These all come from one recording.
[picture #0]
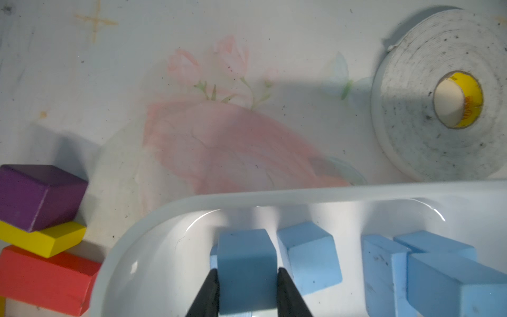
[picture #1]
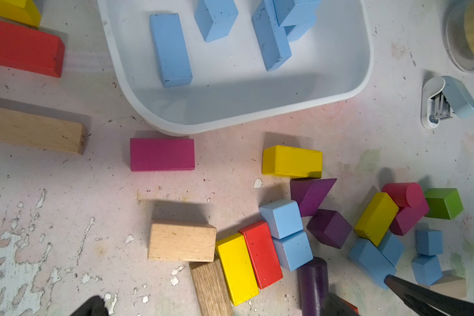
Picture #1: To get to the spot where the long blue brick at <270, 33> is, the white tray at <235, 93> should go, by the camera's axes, 36mm right, 57mm up and 9mm back.
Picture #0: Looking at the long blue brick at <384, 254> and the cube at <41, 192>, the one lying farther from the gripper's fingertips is the cube.
